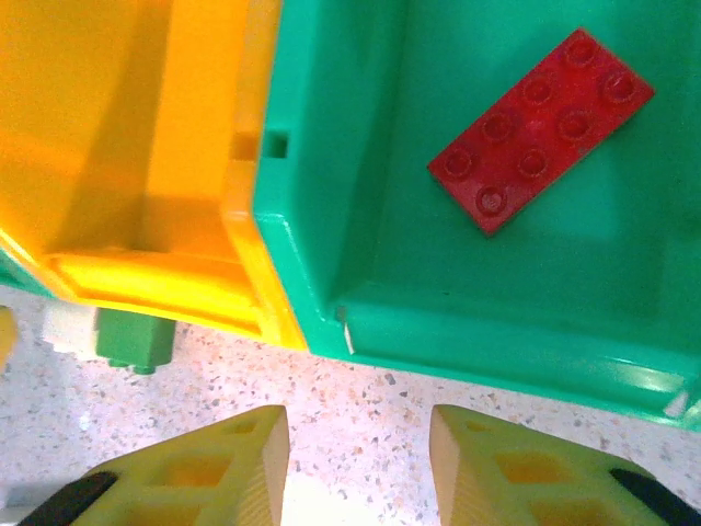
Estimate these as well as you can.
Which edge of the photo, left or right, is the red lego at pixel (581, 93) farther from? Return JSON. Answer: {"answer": "left"}
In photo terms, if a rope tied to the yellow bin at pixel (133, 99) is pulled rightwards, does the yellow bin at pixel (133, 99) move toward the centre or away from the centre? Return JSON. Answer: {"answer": "toward the centre"}
